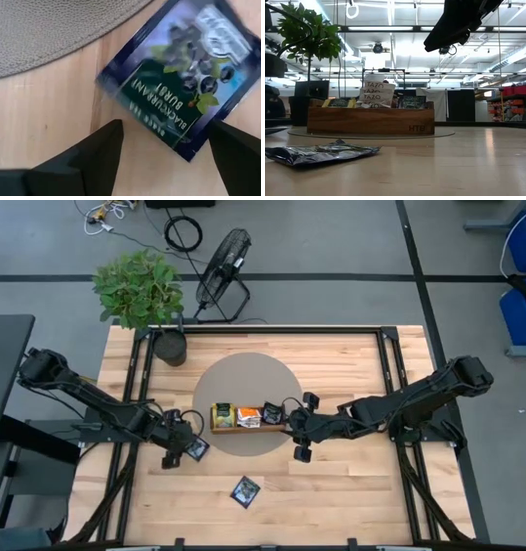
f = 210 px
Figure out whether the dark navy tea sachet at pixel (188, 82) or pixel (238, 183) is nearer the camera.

pixel (238, 183)

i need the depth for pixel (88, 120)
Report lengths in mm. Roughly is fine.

~110 mm

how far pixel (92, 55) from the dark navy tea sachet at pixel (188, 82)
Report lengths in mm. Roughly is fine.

~51 mm

